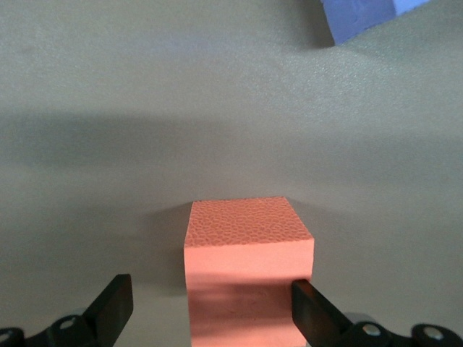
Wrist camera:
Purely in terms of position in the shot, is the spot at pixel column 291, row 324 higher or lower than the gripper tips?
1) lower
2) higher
1)

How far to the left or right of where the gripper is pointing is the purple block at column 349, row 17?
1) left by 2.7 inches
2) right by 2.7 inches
2)

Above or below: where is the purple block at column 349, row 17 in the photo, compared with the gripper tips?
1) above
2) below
1)

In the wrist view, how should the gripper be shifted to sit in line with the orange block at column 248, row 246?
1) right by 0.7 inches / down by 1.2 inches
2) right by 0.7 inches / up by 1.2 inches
2)

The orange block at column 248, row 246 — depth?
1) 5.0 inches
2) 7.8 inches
1)

